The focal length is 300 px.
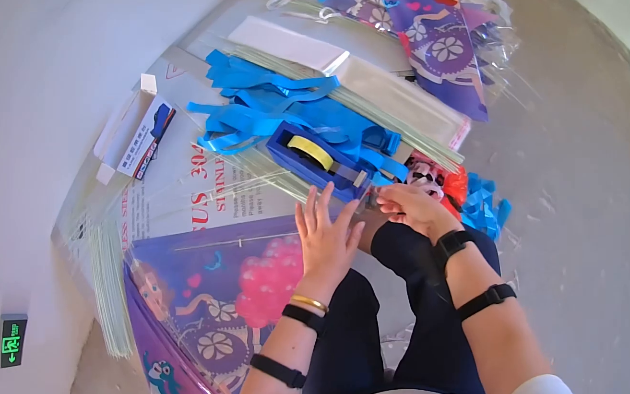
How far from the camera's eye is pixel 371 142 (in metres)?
0.63

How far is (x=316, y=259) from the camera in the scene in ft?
1.50

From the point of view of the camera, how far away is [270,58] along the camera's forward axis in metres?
0.71

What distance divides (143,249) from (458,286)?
0.69 meters

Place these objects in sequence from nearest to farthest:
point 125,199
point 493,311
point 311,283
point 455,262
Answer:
point 493,311 < point 455,262 < point 311,283 < point 125,199

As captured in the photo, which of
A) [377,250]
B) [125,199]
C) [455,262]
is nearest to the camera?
[455,262]

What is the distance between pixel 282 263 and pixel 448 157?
0.42 metres

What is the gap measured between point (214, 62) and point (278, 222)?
0.51 m

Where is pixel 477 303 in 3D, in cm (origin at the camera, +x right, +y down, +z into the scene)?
(21.4, 14.1, 33.1)

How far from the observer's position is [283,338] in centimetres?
38.0

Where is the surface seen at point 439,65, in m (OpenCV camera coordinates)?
(0.293, -0.327, 0.624)

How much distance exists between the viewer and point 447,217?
1.344ft

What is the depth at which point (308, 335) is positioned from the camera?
1.289 feet

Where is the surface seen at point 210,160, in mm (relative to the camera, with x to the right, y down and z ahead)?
(-252, -89, 675)

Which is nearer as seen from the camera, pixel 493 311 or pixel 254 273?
pixel 493 311

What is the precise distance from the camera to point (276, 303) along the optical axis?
578 mm

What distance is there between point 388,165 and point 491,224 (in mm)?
651

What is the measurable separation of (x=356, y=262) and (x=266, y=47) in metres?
0.81

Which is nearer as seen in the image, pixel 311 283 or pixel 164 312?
pixel 311 283

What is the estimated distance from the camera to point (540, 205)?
95.1 cm

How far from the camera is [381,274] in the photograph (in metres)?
1.04

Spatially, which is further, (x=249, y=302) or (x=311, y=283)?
(x=249, y=302)

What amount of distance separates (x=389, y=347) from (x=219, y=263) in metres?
0.69
